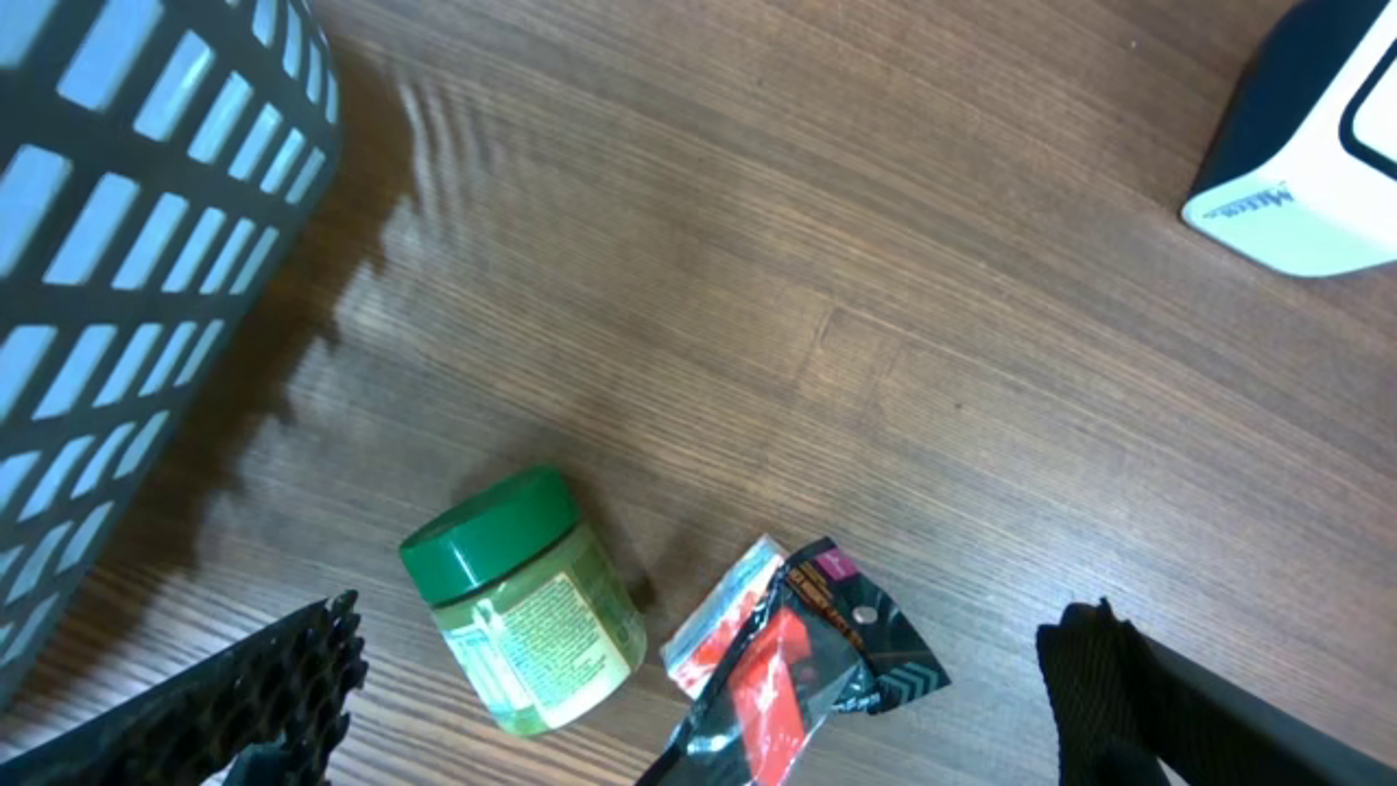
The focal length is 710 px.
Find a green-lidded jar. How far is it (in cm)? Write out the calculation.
Pixel: (507, 564)
Endpoints: (452, 648), (608, 559)
Span in pixels = √((608 - 452)² + (648 - 559)²) = 180 px
True span ≈ 6.3 cm
Distance from the camera = focal length · true span / span in pixels = 710 · 6.3 / 180 = 24.9 cm
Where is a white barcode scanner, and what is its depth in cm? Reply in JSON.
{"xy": [1293, 199], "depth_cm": 30.0}
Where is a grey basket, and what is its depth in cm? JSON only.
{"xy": [171, 97], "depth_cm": 15.1}
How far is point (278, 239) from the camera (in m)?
0.25
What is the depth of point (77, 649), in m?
0.28
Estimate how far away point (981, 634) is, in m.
0.35
